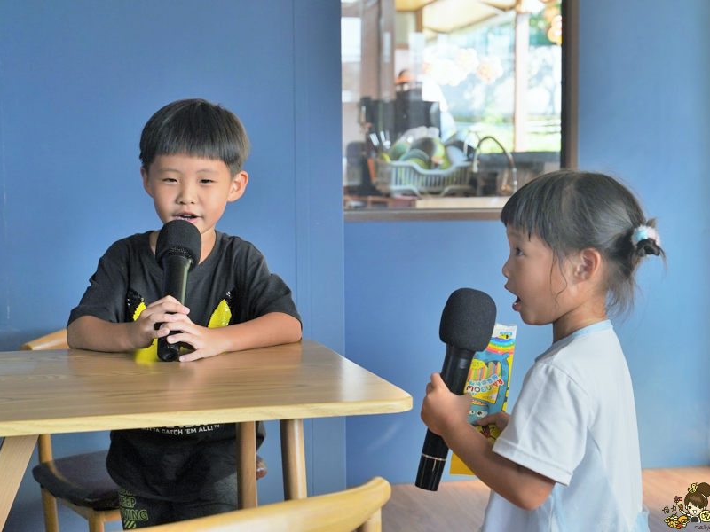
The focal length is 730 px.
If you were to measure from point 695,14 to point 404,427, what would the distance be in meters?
1.90

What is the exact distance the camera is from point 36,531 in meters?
2.06

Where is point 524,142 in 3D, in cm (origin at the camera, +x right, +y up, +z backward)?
(65, 48, -282)

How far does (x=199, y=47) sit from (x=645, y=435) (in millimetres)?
2160

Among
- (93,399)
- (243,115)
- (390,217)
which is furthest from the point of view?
(390,217)

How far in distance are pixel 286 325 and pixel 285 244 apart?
896mm

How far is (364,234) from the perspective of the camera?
264cm

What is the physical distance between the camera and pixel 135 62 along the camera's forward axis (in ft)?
6.86

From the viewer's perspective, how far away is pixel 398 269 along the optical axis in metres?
2.66

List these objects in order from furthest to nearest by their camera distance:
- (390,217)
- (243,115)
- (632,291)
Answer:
(390,217) → (243,115) → (632,291)

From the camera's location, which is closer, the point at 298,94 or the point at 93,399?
the point at 93,399

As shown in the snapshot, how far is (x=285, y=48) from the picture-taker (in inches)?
86.0

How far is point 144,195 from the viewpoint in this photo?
2.12 metres

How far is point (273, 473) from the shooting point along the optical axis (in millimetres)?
2217

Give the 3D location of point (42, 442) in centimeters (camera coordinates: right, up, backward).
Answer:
(-69, -39, -162)

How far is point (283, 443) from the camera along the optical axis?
44.4 inches

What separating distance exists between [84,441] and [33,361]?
0.99m

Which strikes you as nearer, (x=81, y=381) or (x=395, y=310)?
(x=81, y=381)

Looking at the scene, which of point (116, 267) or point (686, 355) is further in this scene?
point (686, 355)

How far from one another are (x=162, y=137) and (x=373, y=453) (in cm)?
165

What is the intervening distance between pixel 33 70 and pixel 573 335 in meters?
1.68

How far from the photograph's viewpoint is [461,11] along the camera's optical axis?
275cm

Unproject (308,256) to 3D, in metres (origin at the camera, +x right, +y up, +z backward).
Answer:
(-0.14, 0.03, -2.22)
